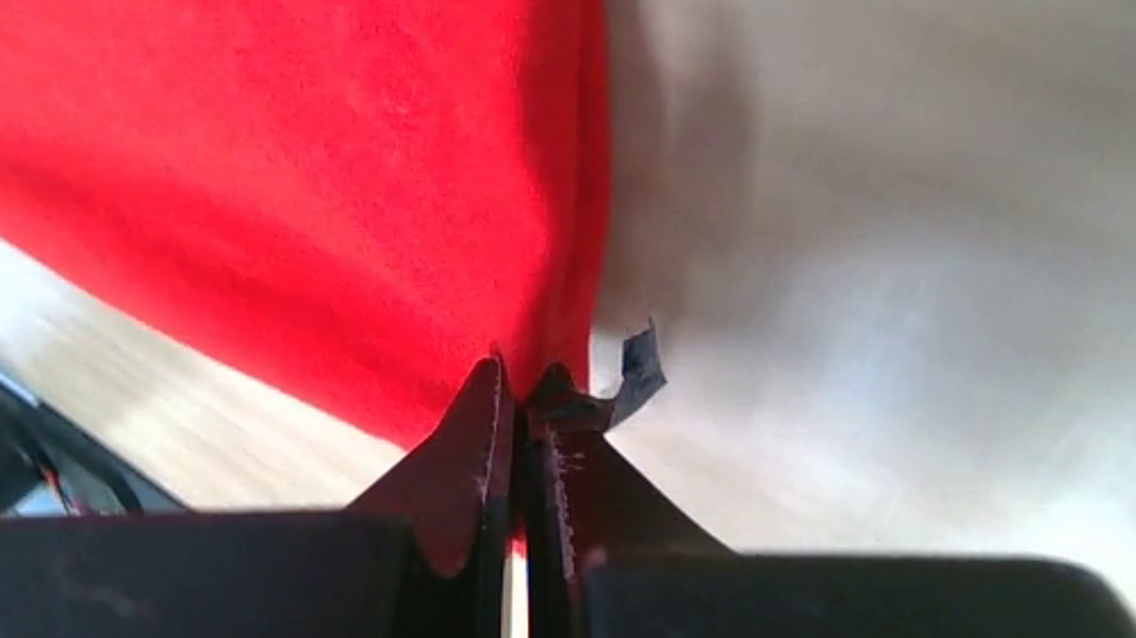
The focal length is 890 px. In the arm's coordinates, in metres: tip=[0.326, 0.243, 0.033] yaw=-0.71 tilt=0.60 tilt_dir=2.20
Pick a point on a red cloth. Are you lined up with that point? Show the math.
Red cloth: at (221, 7)
Where the gripper would land if lowered straight down: (583, 311)
Gap right in the picture ≈ -0.071 m
Gap up in the picture ≈ 0.043 m
Picture right, in the arm's axes = (cos(yaw), sin(yaw)) = (cos(-0.71), sin(-0.71)) = (0.758, -0.652)
Picture up, in the arm's axes = (-sin(yaw), cos(yaw)) = (0.652, 0.758)
Move = gap right × picture right + gap up × picture up = -0.071 × (0.758, -0.652) + 0.043 × (0.652, 0.758) = (-0.026, 0.079) m
Goal = tip + move = (0.326, 0.243) + (-0.026, 0.079) = (0.300, 0.322) m
Distance to move = √((-0.026)² + 0.079²) = 0.083 m
Lined up (within 0.02 m)? 0.083 ≥ 0.02, so no
